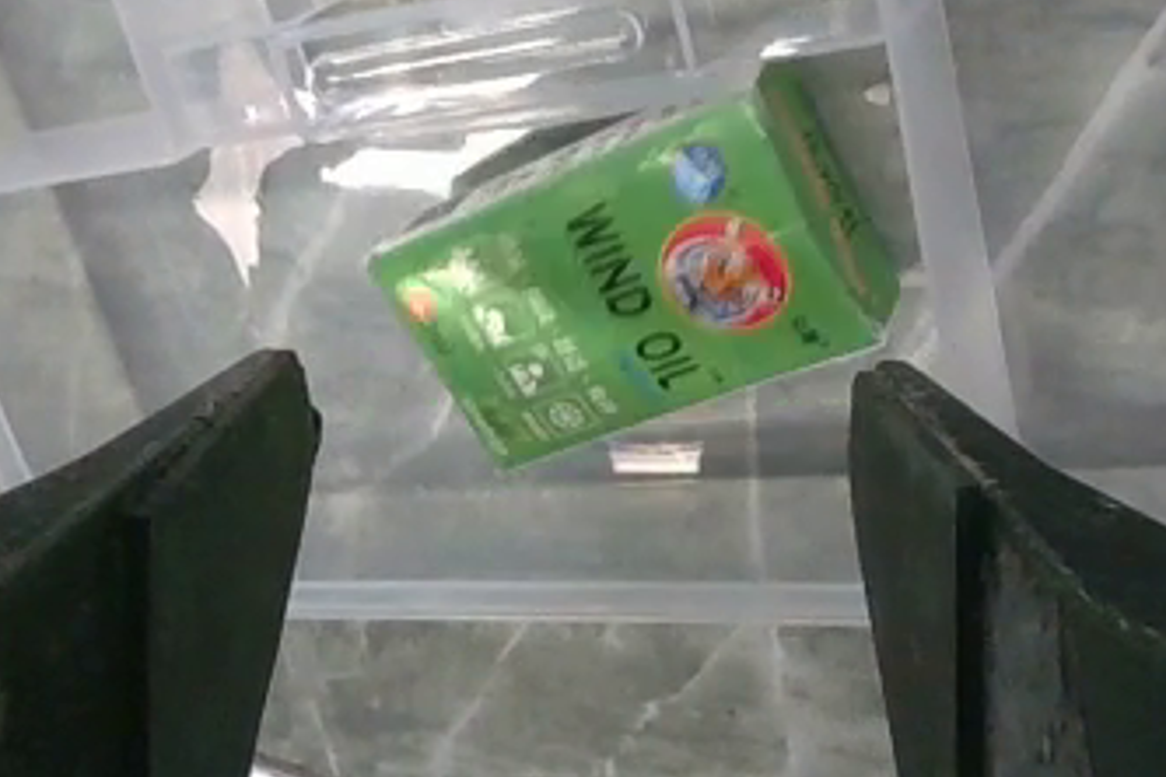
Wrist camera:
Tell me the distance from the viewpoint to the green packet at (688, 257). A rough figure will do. 16 cm
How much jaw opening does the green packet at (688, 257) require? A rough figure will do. 3 cm
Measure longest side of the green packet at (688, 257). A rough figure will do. 6 cm
